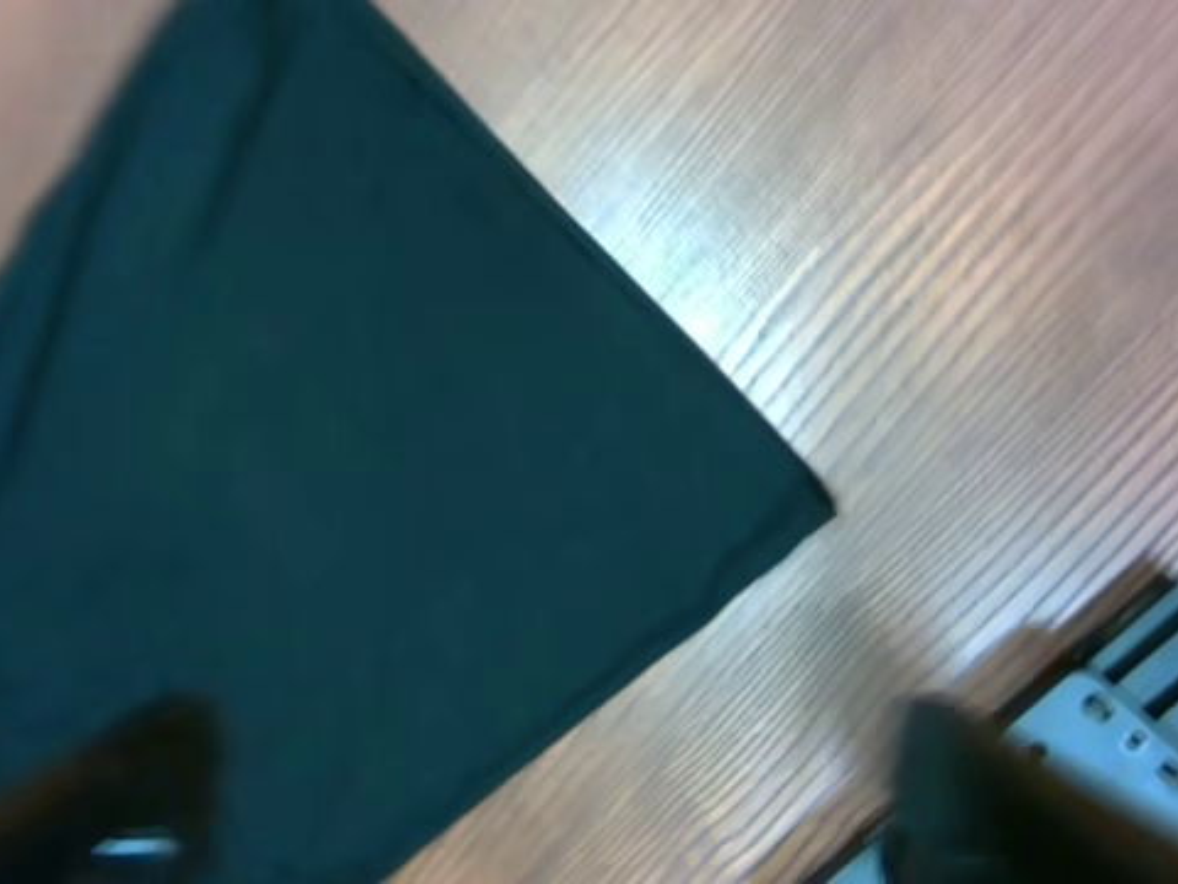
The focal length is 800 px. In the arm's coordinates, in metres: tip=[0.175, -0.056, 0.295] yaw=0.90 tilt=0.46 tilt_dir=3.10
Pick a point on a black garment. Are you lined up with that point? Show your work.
Black garment: at (320, 465)
Where the gripper would land: (735, 474)
Gap right in the picture ≈ -0.237 m
Gap up in the picture ≈ -0.003 m
Picture right, in the arm's axes = (cos(yaw), sin(yaw)) = (cos(0.90), sin(0.90)) = (0.622, 0.783)
Picture up, in the arm's axes = (-sin(yaw), cos(yaw)) = (-0.783, 0.622)
Move = gap right * picture right + gap up * picture up = -0.237 * (0.622, 0.783) + (-0.003) * (-0.783, 0.622) = (-0.145, -0.187) m
Target = tip + move = (0.175, -0.056) + (-0.145, -0.187) = (0.030, -0.243) m
Distance to move = sqrt((-0.145)^2 + (-0.187)^2) = 0.237 m
Lined up (within 0.02 m)? 0.237 >= 0.02, so no
